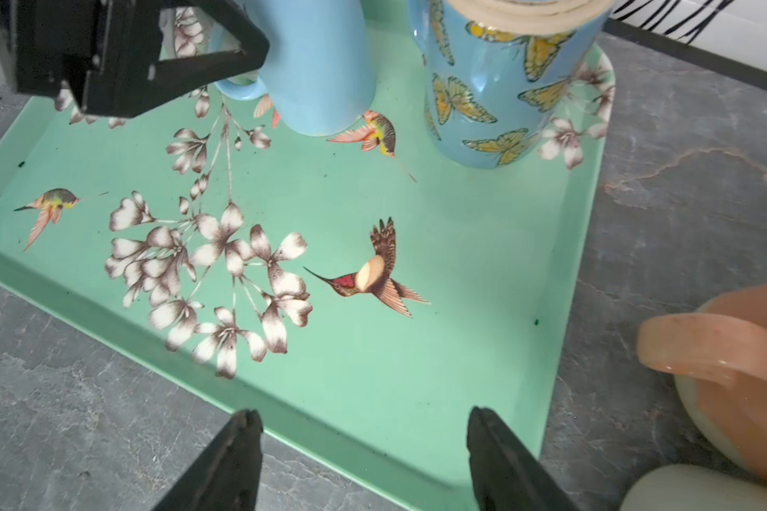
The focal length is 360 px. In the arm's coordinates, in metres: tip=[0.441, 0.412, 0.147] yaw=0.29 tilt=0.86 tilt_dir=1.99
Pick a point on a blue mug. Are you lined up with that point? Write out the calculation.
Blue mug: at (511, 0)
Going straight down, the gripper lands at: (392, 400)
Error right in the image: about 0.063 m
Error up in the image: about 0.147 m
Image right, in the arm's axes = (cos(yaw), sin(yaw)) = (cos(0.29), sin(0.29)) = (0.958, 0.286)
Image up, in the arm's axes = (-sin(yaw), cos(yaw)) = (-0.286, 0.958)
Move = error right * image right + error up * image up = 0.063 * (0.958, 0.286) + 0.147 * (-0.286, 0.958) = (0.018, 0.159) m
Goal = tip + move = (0.441, 0.412) + (0.018, 0.159) = (0.459, 0.571) m
Length of the move = sqrt(0.018^2 + 0.159^2) = 0.160 m
Lined up (within 0.02 m)? 0.160 >= 0.02, so no
